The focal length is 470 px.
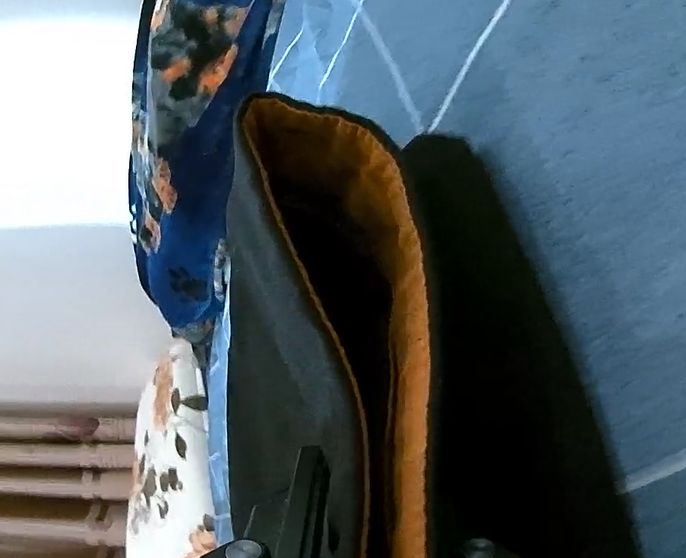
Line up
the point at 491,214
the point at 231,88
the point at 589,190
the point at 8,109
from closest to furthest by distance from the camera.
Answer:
1. the point at 589,190
2. the point at 491,214
3. the point at 231,88
4. the point at 8,109

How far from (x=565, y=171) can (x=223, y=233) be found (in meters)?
0.512

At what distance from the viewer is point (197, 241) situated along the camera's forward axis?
57.4 centimetres

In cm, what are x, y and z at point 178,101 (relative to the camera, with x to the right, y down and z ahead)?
(-17.4, -19.1, 44.7)

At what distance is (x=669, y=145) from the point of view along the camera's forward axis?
0.220 ft

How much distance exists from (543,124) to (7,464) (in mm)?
1486

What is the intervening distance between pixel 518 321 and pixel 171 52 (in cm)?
45.3

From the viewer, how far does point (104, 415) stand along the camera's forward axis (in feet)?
4.104

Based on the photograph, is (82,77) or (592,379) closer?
(592,379)

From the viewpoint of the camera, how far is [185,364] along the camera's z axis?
928 mm

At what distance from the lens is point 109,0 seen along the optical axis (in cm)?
48.5

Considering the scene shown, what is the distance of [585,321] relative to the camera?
0.086 meters

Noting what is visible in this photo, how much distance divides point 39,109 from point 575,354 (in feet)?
2.538

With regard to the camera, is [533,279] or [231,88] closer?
[533,279]

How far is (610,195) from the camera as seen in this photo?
8.1 centimetres

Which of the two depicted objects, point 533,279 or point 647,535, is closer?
point 647,535

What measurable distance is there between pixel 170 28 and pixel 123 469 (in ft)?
3.847

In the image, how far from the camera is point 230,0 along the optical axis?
1.246 feet

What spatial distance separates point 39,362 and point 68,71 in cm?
79.6

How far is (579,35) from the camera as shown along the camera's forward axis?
0.086 m

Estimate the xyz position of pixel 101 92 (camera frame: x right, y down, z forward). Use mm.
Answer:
(-363, -292, 597)

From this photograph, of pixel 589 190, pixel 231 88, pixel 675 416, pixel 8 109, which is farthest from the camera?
pixel 8 109

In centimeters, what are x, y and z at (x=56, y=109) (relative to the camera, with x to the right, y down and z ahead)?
(-44.2, -27.7, 59.1)
